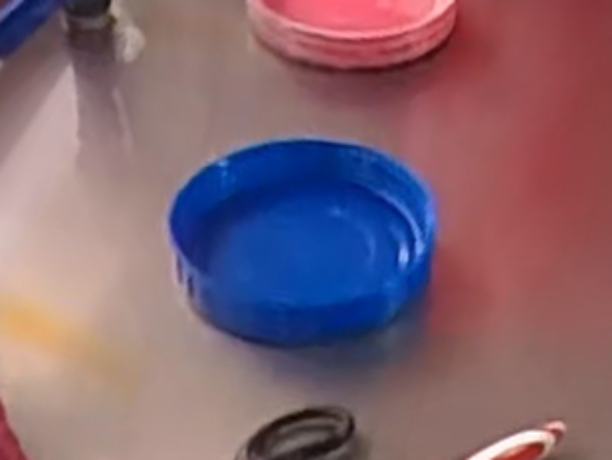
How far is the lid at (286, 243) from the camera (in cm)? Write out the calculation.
Opposite edges: (169, 243), (436, 243)
Real span ≈ 12.8 cm
Span in pixels = 436 − 169 = 267 px
Focal length ≈ 1550 px
Depth = focal length × real span / span in pixels = 1550 × 12.8 / 267 = 74.3 cm
